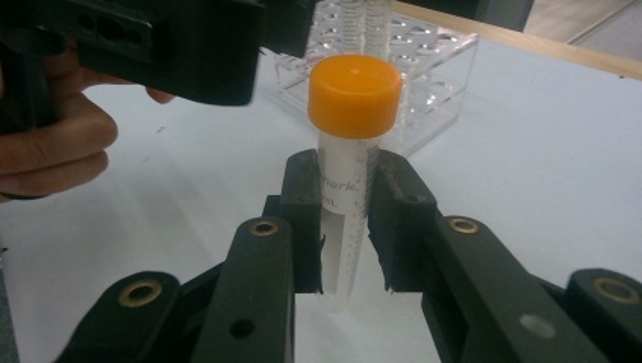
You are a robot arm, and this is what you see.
Find the depth of the tube at (353, 88).
(A) 9.0 centimeters
(B) 6.2 centimeters
B

How do the point at (159, 288) and the point at (557, 226) compare, which is closer to the camera?
(A) the point at (557, 226)
(B) the point at (159, 288)
B

Of the point at (227, 148) and the point at (529, 71), which has the smaller depth?
(A) the point at (529, 71)
(B) the point at (227, 148)
B

Between the tube at (353, 88) and the point at (279, 248), what's the distance?
(A) 3.3 centimeters
(B) 6.3 centimeters
A

